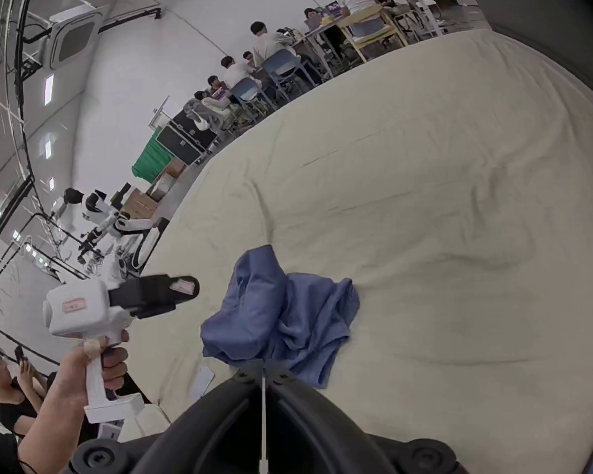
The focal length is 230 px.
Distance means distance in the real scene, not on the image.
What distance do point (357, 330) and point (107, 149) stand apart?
1146.8cm

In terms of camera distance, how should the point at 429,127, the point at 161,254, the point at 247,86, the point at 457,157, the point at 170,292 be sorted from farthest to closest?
the point at 247,86 → the point at 161,254 → the point at 429,127 → the point at 457,157 → the point at 170,292

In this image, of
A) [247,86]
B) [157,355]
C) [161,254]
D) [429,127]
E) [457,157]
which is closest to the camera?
[457,157]

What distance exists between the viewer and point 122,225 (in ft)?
7.412

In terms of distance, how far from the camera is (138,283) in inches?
9.95

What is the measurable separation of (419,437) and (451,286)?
168 millimetres

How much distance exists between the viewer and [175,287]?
28.1 cm

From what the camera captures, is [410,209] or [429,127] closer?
[410,209]

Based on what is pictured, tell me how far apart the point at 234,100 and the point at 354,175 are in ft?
13.372

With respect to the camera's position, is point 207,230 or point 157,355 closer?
point 157,355

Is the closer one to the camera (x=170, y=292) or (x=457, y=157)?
(x=170, y=292)

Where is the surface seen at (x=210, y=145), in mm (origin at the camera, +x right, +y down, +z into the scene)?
(-2043, -2300, 5289)

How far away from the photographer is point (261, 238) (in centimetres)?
53.7

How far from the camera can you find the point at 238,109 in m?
3.663

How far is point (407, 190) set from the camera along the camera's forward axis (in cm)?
36.1

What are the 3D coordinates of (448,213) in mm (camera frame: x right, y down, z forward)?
(216, -38, 292)

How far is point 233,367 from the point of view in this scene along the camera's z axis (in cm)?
35.6

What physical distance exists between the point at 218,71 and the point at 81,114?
6682 mm

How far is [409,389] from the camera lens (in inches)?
7.64

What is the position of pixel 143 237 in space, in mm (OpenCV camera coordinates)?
(-2017, -40, 2674)

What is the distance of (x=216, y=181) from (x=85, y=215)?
211.0cm

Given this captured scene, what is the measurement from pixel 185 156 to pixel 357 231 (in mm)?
5932

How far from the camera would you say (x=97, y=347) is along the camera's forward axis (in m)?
0.205
